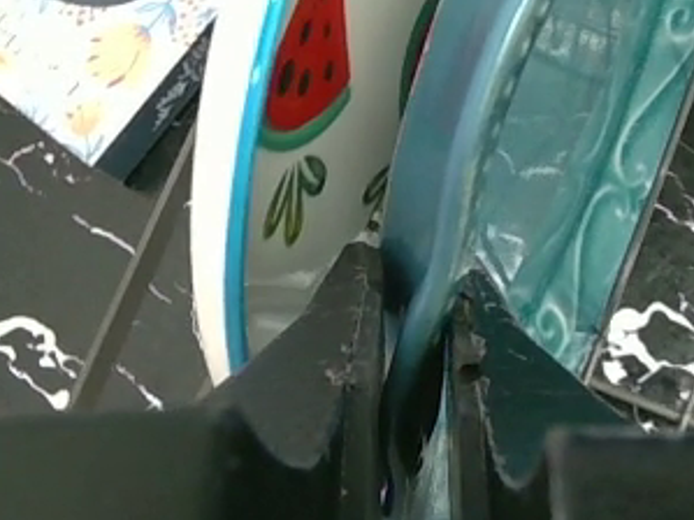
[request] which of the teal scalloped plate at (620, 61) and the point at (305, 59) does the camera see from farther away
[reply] teal scalloped plate at (620, 61)
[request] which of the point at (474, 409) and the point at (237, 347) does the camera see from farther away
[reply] point at (237, 347)
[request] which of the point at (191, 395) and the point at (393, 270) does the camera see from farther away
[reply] point at (191, 395)
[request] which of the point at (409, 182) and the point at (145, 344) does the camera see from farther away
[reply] point at (145, 344)
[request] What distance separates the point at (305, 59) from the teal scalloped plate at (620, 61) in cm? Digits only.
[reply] 12.1
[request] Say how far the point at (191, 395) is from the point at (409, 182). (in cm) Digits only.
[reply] 21.8
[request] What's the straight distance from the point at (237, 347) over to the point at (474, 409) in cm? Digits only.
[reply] 4.4
